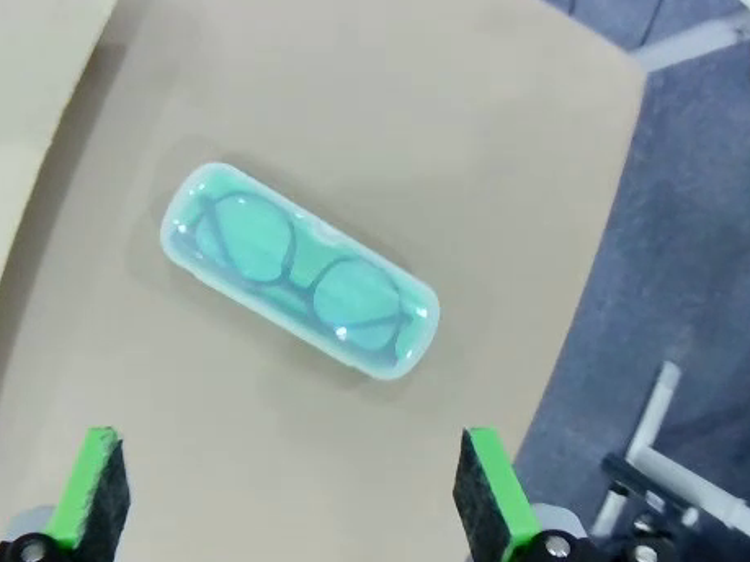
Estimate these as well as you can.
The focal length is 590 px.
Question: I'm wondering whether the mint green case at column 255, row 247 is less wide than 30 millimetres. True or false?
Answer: False

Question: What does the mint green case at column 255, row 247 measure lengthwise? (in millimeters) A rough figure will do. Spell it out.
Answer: One hundred sixty-one millimetres

